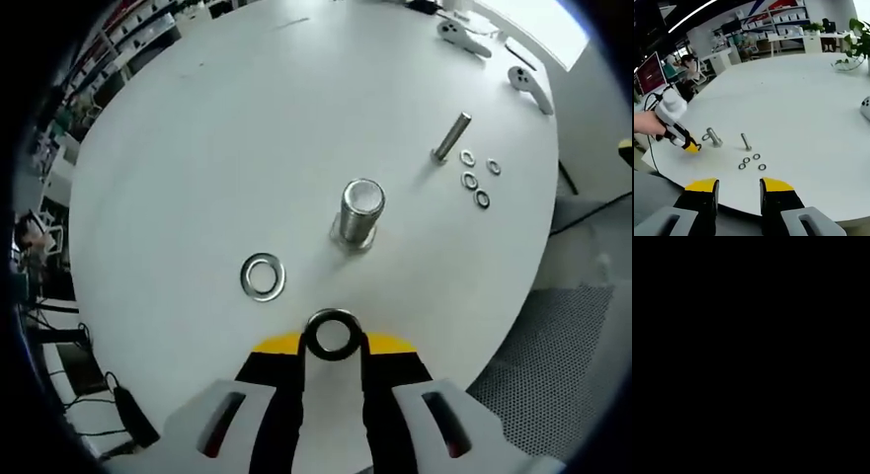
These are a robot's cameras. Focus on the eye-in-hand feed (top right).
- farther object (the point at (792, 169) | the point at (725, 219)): the point at (792, 169)
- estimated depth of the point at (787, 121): 39.8 cm
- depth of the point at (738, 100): 59.6 cm
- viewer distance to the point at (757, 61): 111.5 cm
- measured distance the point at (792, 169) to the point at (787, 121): 17.0 cm
